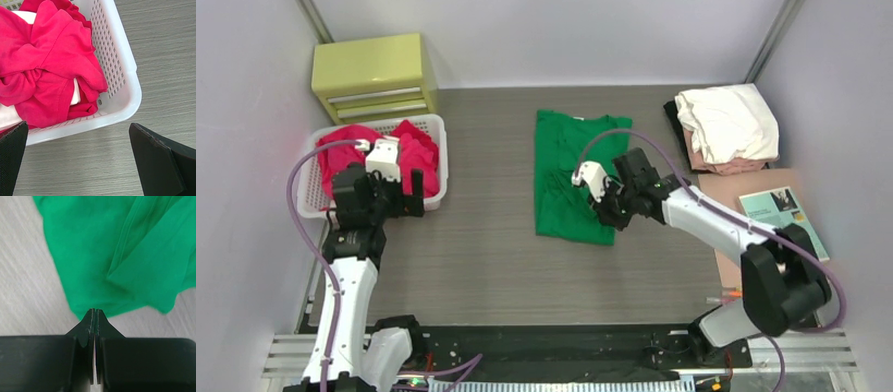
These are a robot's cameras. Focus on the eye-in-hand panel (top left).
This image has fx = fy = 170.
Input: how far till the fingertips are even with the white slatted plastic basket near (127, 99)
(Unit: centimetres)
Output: Something like 7.0 centimetres.
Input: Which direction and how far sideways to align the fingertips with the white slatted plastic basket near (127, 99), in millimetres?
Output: Maybe 62 millimetres to the right.
